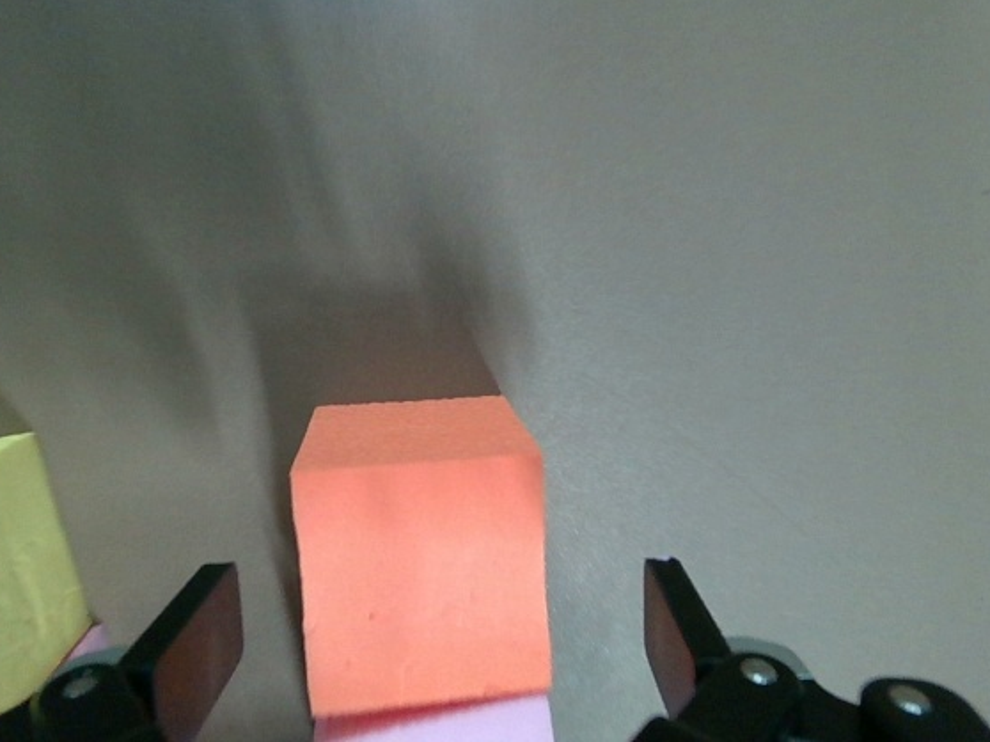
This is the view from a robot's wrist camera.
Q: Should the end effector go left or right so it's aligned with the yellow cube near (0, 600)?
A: left
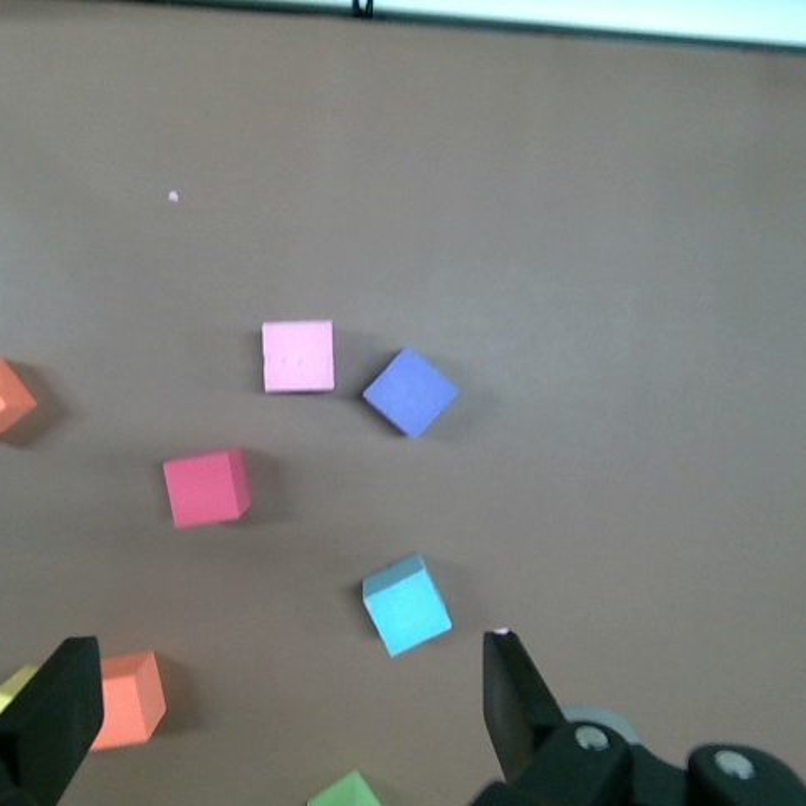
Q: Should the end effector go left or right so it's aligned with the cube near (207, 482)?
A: left
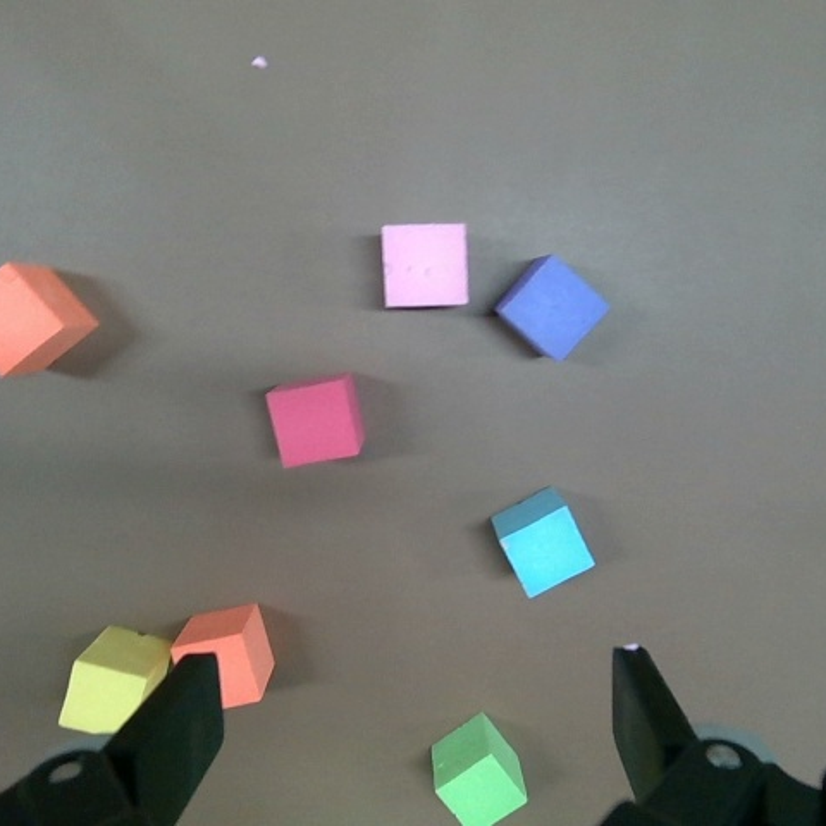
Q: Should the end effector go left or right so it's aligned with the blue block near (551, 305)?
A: right
